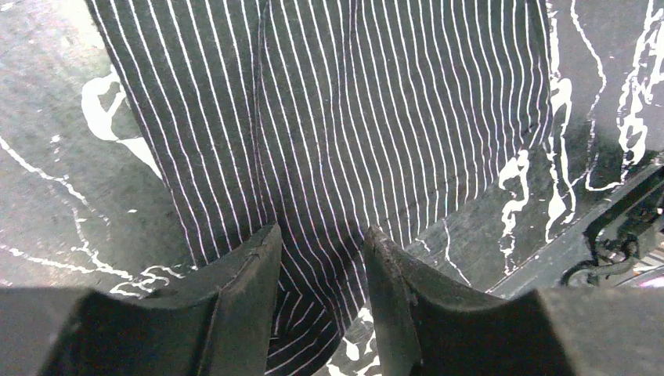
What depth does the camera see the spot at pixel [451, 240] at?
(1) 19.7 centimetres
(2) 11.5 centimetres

(1)

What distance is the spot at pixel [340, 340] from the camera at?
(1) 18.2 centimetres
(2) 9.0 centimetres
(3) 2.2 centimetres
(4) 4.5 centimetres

(1)

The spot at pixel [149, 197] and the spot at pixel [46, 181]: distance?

3.2 centimetres

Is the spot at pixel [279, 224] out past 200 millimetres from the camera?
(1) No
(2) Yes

(1)

